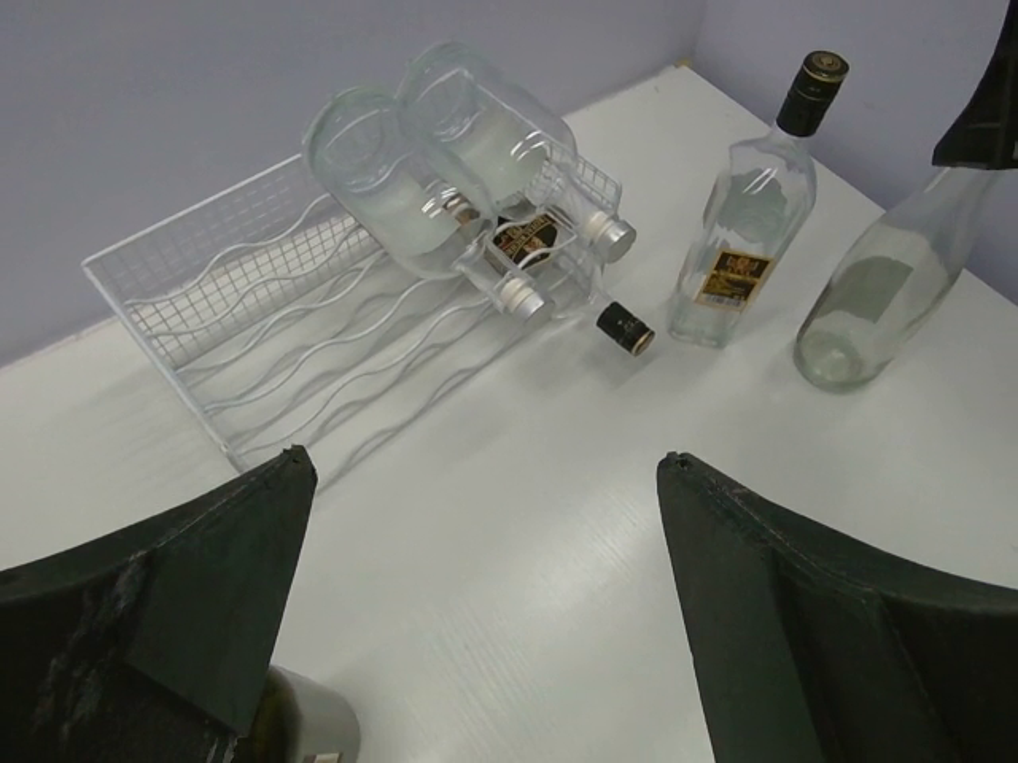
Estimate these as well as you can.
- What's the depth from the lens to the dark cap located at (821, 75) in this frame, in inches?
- Maybe 15.4 in.
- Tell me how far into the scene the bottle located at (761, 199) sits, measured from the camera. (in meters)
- It's roughly 0.461 m from the lens.
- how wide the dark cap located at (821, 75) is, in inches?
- roughly 1.1 in
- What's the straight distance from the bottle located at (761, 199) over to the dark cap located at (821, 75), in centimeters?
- They're about 9.1 cm apart.
